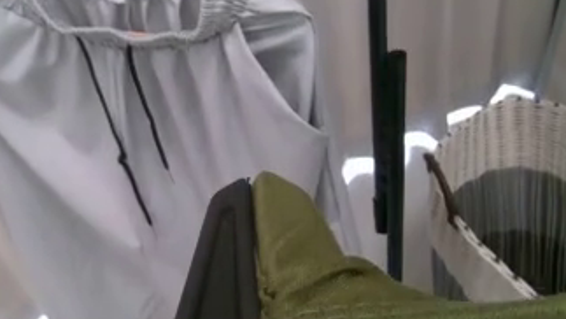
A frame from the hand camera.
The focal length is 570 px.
Need to know the nearer one: pixel (444, 262) or pixel (547, 165). Answer in JSON. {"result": "pixel (444, 262)"}
From where the camera is, is pixel (531, 242) the more distant one compared to pixel (35, 81)? Answer in JSON. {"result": true}
Which one is closer to the lens, pixel (76, 158) or pixel (421, 134), in this image? Answer in JSON. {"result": "pixel (76, 158)"}
So how far away from us is pixel (423, 109) in this picture? (in millimeters) A rough figure will do. Answer in JSON. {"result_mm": 1709}
Distance of pixel (421, 134) relative to pixel (531, 242)? (in millimeters) A rough figure will do. Answer in JSON. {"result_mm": 558}
